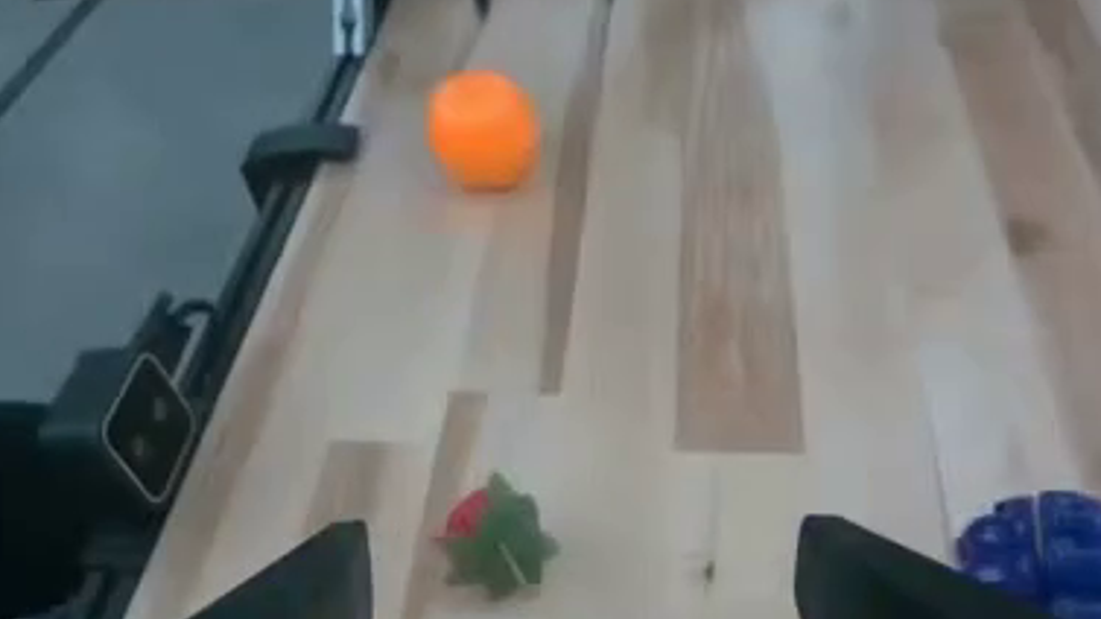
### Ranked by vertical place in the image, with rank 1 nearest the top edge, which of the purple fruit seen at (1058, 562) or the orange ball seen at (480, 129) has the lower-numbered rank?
the orange ball

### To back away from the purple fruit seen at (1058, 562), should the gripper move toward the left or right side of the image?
left

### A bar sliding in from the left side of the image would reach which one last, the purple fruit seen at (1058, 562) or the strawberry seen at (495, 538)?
the purple fruit

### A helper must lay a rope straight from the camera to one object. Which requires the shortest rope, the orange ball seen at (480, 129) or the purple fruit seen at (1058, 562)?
the purple fruit

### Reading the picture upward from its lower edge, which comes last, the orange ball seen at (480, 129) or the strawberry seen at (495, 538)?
the orange ball

